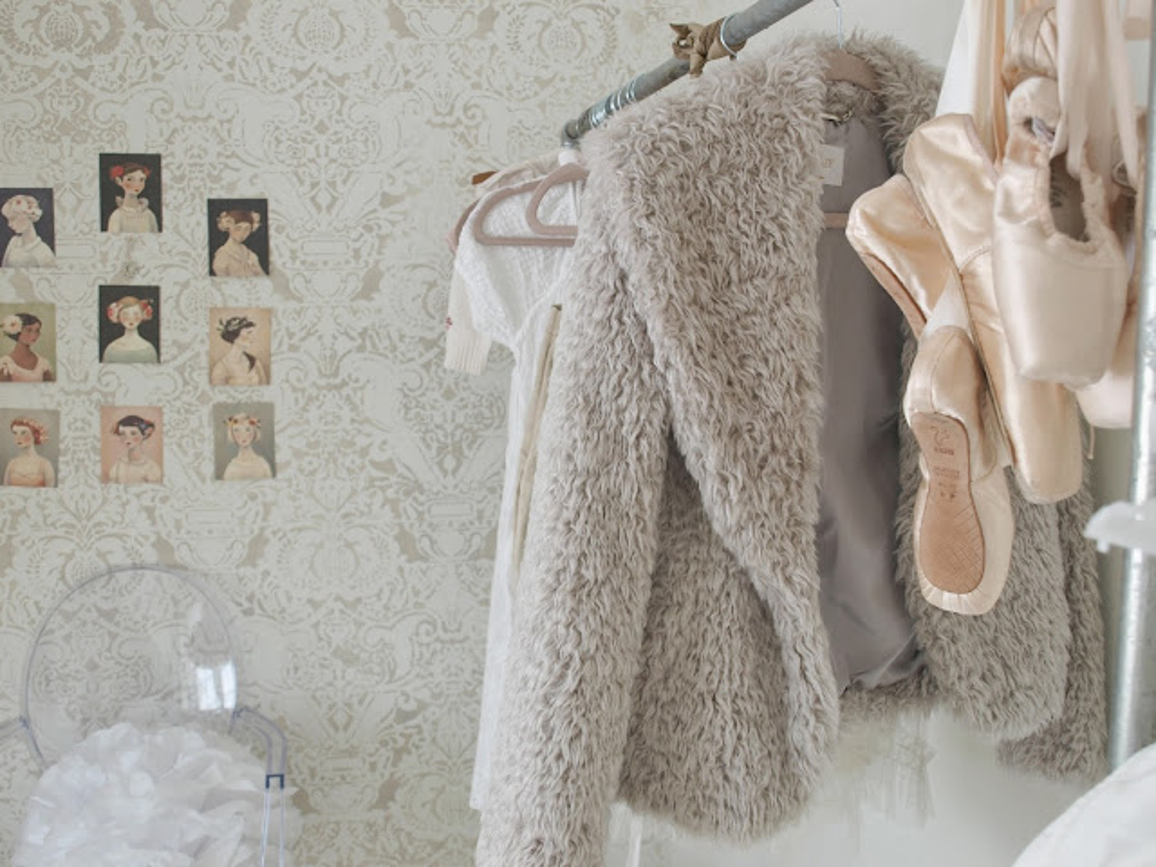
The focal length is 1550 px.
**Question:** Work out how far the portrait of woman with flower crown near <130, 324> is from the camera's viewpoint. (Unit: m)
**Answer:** 2.87 metres.

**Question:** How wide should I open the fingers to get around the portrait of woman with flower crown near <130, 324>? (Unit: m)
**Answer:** 0.10 metres.

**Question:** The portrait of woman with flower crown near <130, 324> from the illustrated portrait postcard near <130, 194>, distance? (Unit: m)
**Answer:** 0.24 metres.

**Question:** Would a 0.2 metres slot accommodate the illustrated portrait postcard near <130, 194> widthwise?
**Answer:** Yes.

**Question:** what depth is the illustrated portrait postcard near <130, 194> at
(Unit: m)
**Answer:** 2.86 metres.

